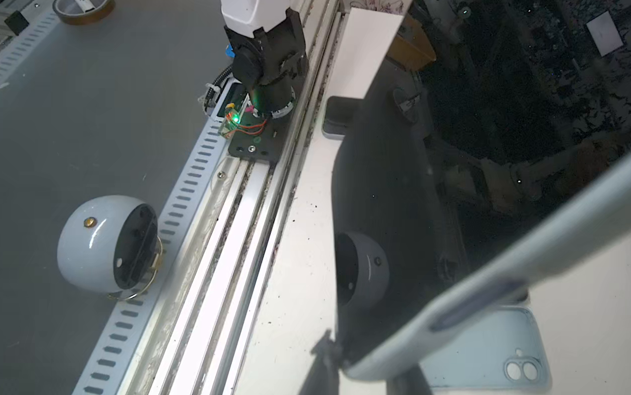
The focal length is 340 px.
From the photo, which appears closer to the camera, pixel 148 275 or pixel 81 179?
pixel 148 275

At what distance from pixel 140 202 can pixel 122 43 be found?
0.37m

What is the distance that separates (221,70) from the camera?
56.3 cm

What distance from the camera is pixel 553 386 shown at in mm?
337

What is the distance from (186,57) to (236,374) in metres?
0.46

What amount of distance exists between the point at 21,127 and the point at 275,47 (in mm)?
388

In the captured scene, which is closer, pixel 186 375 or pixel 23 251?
pixel 186 375

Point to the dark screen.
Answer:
[496,101]

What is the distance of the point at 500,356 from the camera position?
35.2 centimetres

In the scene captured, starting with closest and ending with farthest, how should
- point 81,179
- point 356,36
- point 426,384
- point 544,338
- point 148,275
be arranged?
point 426,384, point 544,338, point 148,275, point 81,179, point 356,36

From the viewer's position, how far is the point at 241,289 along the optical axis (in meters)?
0.41

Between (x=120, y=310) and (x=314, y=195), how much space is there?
0.24 metres

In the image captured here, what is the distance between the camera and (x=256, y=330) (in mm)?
387

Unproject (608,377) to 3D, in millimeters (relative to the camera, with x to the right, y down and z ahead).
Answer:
(312, 179, 335)

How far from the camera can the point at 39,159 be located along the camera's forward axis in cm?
50.1

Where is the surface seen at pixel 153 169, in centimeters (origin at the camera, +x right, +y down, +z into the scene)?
(-21.3, -3.9, 48.4)

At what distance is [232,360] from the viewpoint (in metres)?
0.38

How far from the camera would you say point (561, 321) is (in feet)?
1.19
